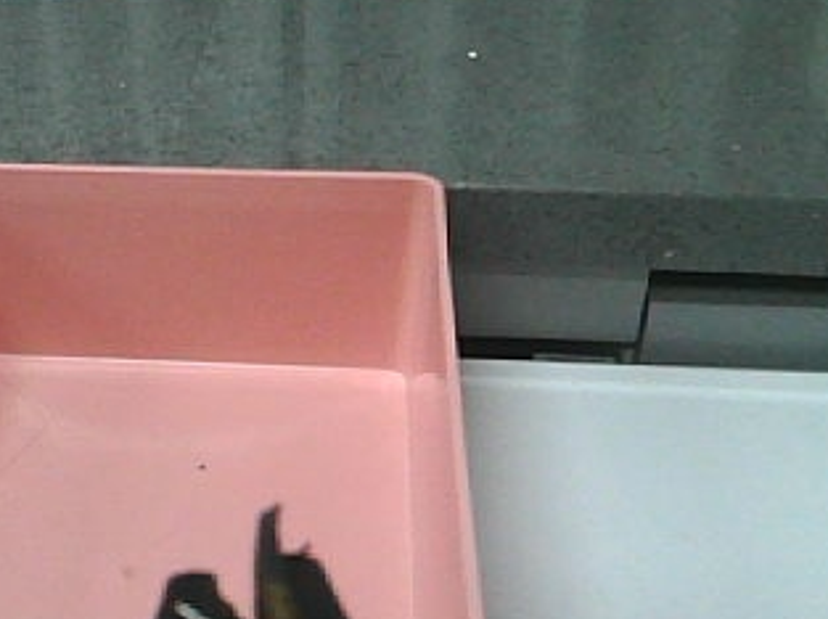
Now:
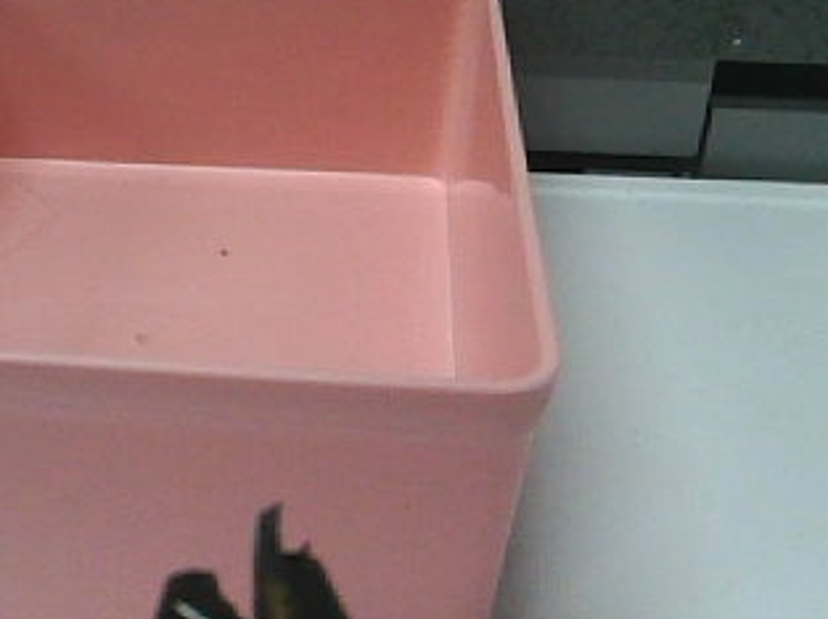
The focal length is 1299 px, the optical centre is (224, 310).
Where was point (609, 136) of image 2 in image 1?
[556, 325]
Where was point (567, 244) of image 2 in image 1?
[517, 447]
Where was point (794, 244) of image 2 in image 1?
[724, 444]
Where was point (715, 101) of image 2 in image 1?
[652, 296]
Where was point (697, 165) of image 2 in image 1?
[636, 349]
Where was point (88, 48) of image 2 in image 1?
[72, 263]
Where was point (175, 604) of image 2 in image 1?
on the gripper
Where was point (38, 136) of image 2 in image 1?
[26, 337]
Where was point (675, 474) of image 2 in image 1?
out of view
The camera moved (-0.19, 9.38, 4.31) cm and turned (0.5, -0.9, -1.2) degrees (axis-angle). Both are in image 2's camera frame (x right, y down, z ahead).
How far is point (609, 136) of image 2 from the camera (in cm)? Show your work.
Match in image 1: (556, 325)
Lens distortion: small
With the camera's turn undone = (556, 325) rotated by (-0.5, 0.9, 1.2) degrees = (577, 344)
Disparity in y = 344 - 136 = 208 px
Pixels from centre = 344 - 310 = 34 px
Depth = (focal length * move down - pixels from centre * move ahead) / disparity = (1299 * 9.38 - 34 * 4.31) / 208 = (12184.62 - 146.54) / 208 = 12038.08 / 208 = 57.9 cm
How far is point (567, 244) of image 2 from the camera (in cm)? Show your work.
Match in image 1: (517, 447)
Lens distortion: small
With the camera's turn undone = (517, 447) rotated by (-0.5, 0.9, 1.2) degrees = (536, 465)
Disparity in y = 465 - 244 = 221 px
Pixels from centre = 465 - 310 = 155 px
Depth = (focal length * move down - pixels from centre * move ahead) / disparity = (1299 * 9.38 - 155 * 4.31) / 221 = (12184.62 - 668.05) / 221 = 11516.57 / 221 = 52.1 cm
